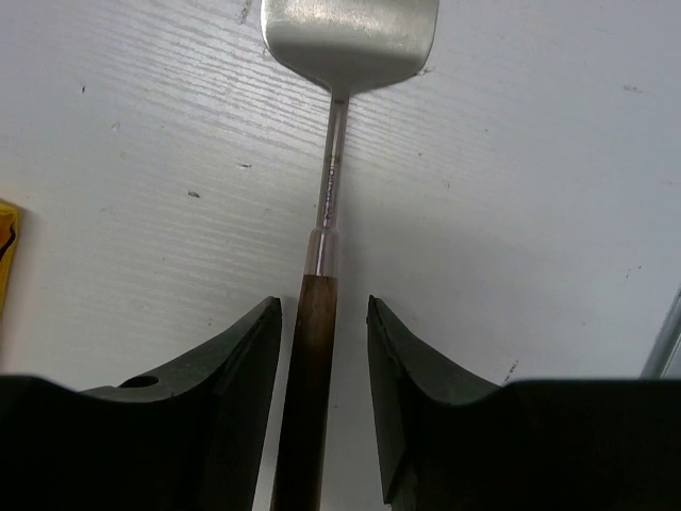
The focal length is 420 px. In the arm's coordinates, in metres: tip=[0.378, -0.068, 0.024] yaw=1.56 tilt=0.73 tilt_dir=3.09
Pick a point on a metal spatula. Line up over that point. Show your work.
Metal spatula: at (331, 203)
Where the gripper would land: (323, 308)
Offset right in the image ≈ 0.003 m
Offset up in the image ≈ 0.037 m
Image right, in the arm's axes = (cos(yaw), sin(yaw)) = (cos(1.56), sin(1.56)) = (0.011, 1.000)
Image up, in the arm's axes = (-sin(yaw), cos(yaw)) = (-1.000, 0.011)
Move = offset right × image right + offset up × image up = 0.003 × (0.011, 1.000) + 0.037 × (-1.000, 0.011) = (-0.037, 0.003) m
Target = tip + move = (0.378, -0.068) + (-0.037, 0.003) = (0.341, -0.065) m
Length of the move = √((-0.037)² + 0.003²) = 0.037 m
Lined up already (within 0.02 m)? 0.037 ≥ 0.02, so no
